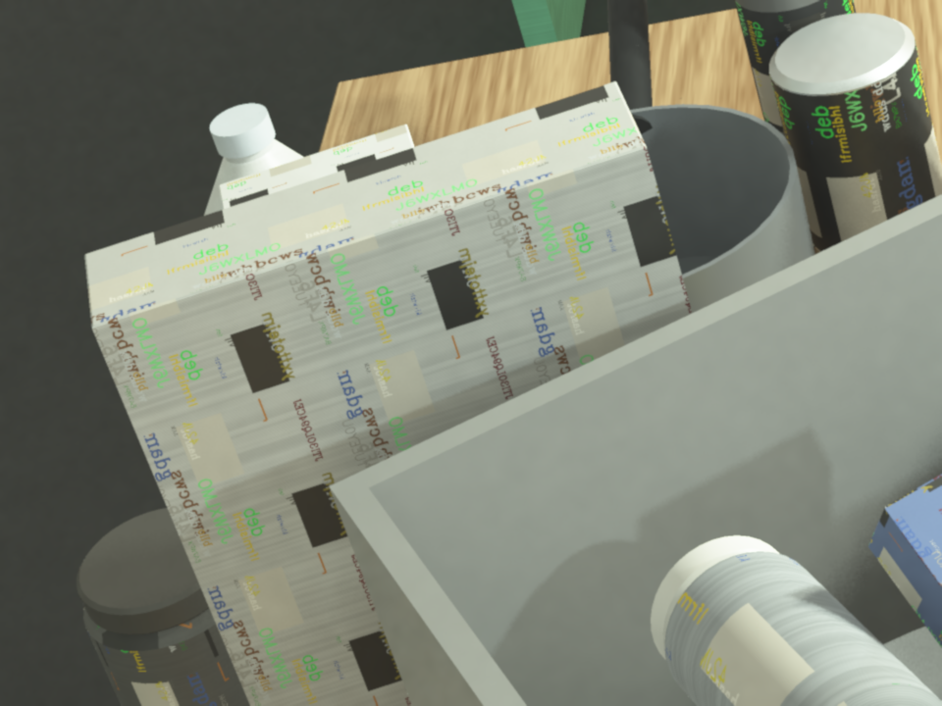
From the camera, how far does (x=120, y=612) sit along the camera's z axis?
1229mm

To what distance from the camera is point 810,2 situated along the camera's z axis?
1.48 metres

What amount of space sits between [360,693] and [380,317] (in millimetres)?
181

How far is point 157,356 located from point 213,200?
14.60 inches

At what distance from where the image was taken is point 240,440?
3.661 ft

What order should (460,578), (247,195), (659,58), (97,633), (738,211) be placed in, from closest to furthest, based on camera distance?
(460,578) < (97,633) < (247,195) < (738,211) < (659,58)

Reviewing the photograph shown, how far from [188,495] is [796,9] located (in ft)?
1.66

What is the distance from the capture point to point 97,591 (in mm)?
1244

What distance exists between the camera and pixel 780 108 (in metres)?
1.45

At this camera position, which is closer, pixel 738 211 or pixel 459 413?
pixel 459 413

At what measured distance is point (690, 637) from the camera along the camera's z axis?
101.4 cm

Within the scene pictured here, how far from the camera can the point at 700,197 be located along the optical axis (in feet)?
4.92

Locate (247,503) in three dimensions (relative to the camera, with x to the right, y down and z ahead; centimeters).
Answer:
(-8.8, 5.9, 113.2)

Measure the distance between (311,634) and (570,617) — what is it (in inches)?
4.57

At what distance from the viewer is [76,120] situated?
384.0 centimetres

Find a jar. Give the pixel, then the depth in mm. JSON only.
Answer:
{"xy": [769, 635], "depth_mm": 982}

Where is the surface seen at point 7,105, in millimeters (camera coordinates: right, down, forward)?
(-632, -338, 3931)

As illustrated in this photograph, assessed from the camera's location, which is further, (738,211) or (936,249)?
(738,211)
